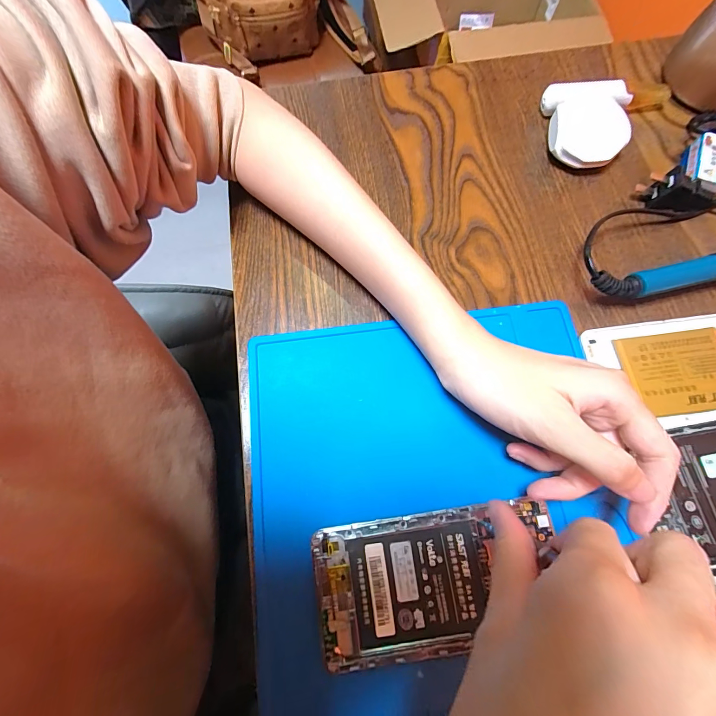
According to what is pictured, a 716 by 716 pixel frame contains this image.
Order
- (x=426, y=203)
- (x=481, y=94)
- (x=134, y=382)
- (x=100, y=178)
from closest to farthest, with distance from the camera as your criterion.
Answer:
1. (x=100, y=178)
2. (x=134, y=382)
3. (x=426, y=203)
4. (x=481, y=94)

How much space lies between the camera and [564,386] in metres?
0.171

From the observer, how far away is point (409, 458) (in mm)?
227

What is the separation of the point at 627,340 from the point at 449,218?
0.510 feet

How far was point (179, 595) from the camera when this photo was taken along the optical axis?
0.969 feet

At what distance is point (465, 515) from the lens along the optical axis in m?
0.206

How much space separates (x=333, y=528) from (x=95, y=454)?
0.572ft

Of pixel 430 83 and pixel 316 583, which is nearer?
pixel 316 583

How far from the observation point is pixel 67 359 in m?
0.210

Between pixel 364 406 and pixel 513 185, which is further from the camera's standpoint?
pixel 513 185

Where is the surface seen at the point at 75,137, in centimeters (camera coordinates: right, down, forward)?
(-13.4, -10.5, 16.5)

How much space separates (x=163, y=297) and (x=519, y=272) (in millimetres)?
419

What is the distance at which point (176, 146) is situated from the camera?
0.204m

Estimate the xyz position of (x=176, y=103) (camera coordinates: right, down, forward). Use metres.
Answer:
(-0.102, -0.143, 0.195)

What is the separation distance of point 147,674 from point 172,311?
0.368 m

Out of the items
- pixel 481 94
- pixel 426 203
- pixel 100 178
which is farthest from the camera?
pixel 481 94

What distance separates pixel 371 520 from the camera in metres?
0.208

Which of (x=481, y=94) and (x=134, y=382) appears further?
(x=481, y=94)

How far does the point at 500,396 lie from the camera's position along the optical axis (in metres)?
0.178

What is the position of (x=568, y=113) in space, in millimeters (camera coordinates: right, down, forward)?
(170, -198, 279)

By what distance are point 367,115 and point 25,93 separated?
0.244m

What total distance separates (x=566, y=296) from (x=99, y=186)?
30.2 centimetres

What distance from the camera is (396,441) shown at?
0.758 ft
